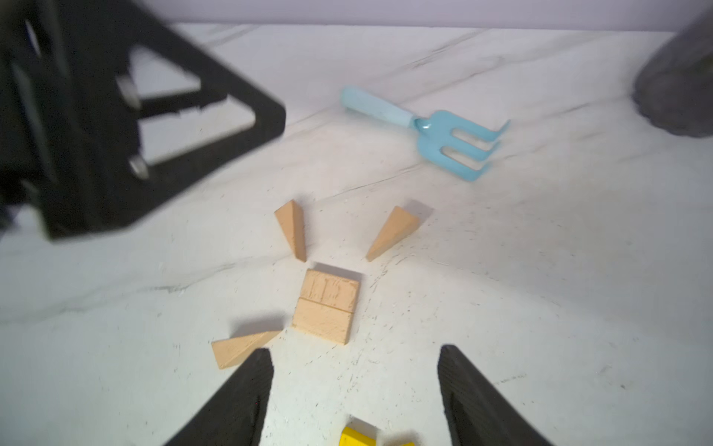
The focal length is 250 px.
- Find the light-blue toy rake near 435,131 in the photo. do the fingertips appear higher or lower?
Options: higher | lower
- lower
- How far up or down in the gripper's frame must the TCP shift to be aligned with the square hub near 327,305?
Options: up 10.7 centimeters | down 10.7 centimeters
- down 10.7 centimeters
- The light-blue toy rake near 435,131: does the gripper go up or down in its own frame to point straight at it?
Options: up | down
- up
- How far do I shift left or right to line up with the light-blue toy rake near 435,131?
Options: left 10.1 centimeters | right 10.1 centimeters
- right 10.1 centimeters
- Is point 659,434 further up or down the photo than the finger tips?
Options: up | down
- down
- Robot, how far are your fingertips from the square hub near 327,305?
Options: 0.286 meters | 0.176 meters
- 0.176 meters
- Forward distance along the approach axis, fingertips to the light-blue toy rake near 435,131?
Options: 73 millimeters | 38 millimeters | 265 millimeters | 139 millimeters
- 265 millimeters
